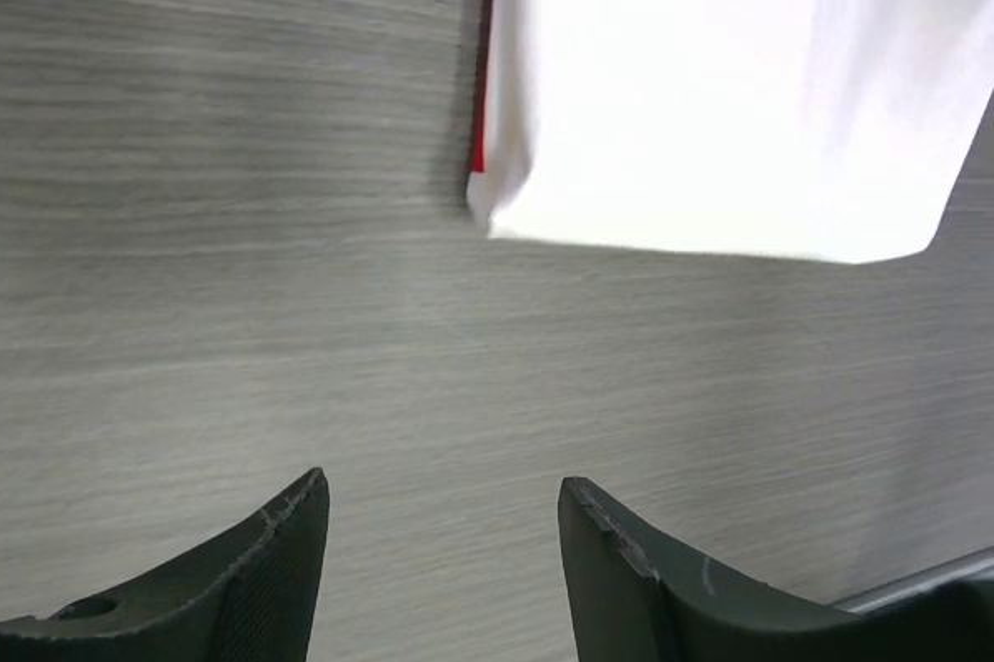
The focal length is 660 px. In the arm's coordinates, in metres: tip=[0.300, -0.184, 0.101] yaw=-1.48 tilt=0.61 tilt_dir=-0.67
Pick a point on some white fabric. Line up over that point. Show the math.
White fabric: pixel (766, 127)
Spot straight below the gripper: (336, 352)
Offset right in the image ≈ 0.151 m
Offset up in the image ≈ 0.070 m
Image right, in the arm's axes = (cos(yaw), sin(yaw)) = (cos(-1.48), sin(-1.48)) = (0.091, -0.996)
Image up, in the arm's axes = (-sin(yaw), cos(yaw)) = (0.996, 0.091)
Move = offset right * image right + offset up * image up = 0.151 * (0.091, -0.996) + 0.070 * (0.996, 0.091) = (0.083, -0.144) m
Target = tip + move = (0.300, -0.184) + (0.083, -0.144) = (0.383, -0.328) m
Distance to move = sqrt(0.083^2 + (-0.144)^2) = 0.166 m
Lined up to begin with (within 0.02 m)? 0.166 >= 0.02, so no
